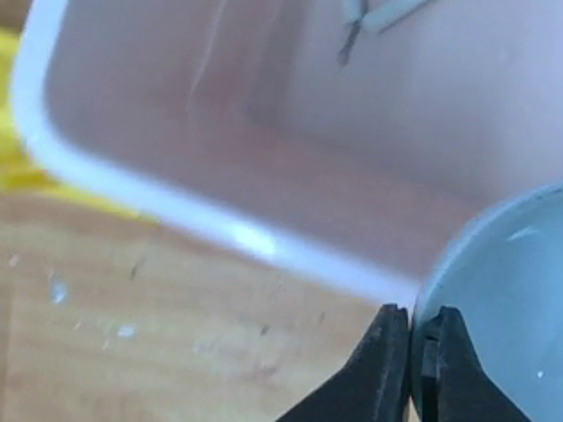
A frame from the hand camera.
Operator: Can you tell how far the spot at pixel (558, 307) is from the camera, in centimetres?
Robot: Around 15.3 cm.
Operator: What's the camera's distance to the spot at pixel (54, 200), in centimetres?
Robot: Around 43.6 cm.
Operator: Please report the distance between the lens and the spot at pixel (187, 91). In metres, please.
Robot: Around 0.359 m.
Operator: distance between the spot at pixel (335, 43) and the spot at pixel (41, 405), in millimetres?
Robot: Around 249 mm.
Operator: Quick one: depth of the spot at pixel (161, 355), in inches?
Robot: Around 16.8 in.
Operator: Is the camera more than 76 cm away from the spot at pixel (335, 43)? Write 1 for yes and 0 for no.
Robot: 0
